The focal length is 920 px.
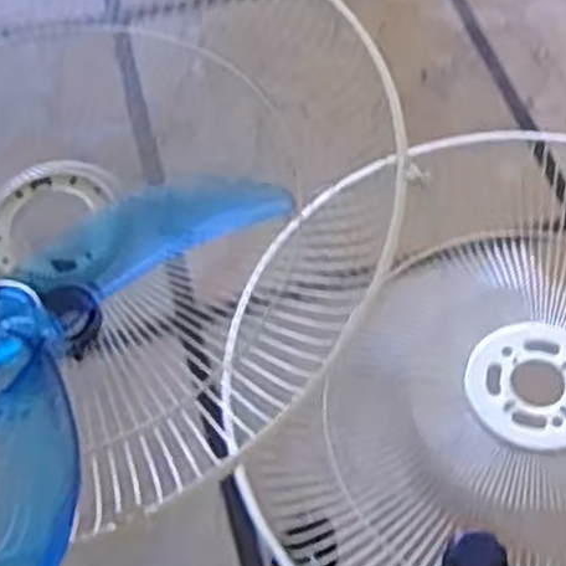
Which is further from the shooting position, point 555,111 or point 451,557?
point 555,111

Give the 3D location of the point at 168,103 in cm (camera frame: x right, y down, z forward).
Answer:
(-23.0, -35.9, 185.2)

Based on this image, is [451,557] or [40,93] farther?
[40,93]

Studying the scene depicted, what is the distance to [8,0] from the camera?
194.2cm

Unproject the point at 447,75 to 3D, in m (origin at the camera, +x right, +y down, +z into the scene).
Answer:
(0.336, -0.426, 1.846)

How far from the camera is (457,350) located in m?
0.79

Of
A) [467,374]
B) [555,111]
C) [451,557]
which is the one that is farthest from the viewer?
[555,111]

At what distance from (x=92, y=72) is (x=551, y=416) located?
55.00 inches

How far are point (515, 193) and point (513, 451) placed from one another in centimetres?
86.0

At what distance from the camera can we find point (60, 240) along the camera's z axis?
26.85 inches

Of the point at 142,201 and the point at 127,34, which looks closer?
the point at 142,201

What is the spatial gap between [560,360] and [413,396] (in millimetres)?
127

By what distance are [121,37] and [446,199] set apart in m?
0.80

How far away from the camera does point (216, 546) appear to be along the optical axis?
1.41m

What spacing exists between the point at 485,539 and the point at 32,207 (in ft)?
1.36

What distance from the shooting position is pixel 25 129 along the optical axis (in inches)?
69.87

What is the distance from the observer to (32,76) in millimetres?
1866

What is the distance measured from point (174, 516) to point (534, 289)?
811 mm

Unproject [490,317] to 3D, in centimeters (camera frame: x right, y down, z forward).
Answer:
(18.0, 3.0, 79.7)

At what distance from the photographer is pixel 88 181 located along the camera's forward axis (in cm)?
71.9

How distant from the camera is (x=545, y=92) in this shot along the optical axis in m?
1.84

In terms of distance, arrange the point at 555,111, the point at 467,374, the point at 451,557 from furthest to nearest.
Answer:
the point at 555,111, the point at 467,374, the point at 451,557

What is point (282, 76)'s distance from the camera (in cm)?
183.2
